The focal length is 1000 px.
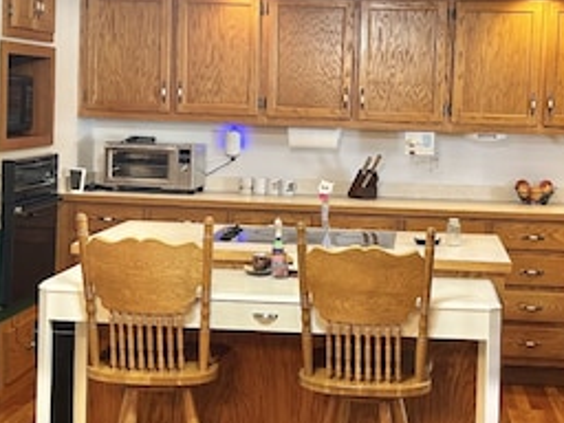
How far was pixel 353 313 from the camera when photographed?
3.10 meters

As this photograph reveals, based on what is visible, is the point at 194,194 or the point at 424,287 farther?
the point at 194,194

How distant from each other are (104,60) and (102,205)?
2.78 ft

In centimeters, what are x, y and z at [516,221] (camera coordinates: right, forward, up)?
(124, 528, -5)

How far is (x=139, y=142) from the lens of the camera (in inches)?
227

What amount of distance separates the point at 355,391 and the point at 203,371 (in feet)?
1.62

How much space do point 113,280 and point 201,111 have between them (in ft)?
8.57

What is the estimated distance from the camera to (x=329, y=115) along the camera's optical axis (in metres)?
5.61

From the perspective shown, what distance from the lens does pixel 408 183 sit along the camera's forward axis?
5934 mm

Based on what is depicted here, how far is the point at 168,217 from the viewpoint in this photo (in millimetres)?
5505

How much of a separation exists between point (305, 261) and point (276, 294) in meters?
0.29

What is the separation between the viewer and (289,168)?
5.98 m

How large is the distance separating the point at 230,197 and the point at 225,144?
0.51 metres

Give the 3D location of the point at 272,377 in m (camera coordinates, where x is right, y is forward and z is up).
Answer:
(-0.03, 3.69, -0.60)

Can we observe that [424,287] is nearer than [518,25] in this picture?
Yes

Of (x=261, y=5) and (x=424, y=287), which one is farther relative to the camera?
(x=261, y=5)

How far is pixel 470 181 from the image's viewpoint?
19.3 feet

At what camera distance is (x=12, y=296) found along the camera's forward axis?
4.94 meters

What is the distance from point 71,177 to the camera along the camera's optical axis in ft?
18.4

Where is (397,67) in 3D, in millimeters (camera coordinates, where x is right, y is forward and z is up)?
(646, 5548, 807)

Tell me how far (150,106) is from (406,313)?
2987mm
